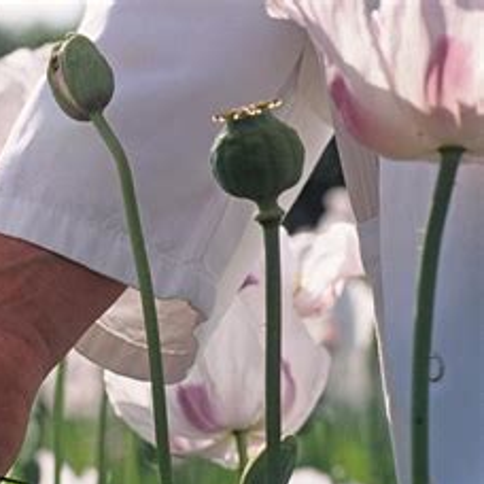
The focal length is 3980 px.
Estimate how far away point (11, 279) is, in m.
1.765
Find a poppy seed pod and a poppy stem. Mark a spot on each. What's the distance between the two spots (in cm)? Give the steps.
Poppy seed pod: at (257, 153), depth ≈ 140.6 cm
Poppy stem: at (423, 398), depth ≈ 133.2 cm
Difference across the image ≈ 9.9 cm
Depth difference = 140.6 - 133.2 = 7.4 cm
Straight-line distance = √(difference across the image² + depth difference²) = √(9.9² + 7.4²) = 12.4 cm
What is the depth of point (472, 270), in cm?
160.7
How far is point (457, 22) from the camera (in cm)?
140.0
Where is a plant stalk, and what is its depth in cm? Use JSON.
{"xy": [270, 423], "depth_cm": 140.6}
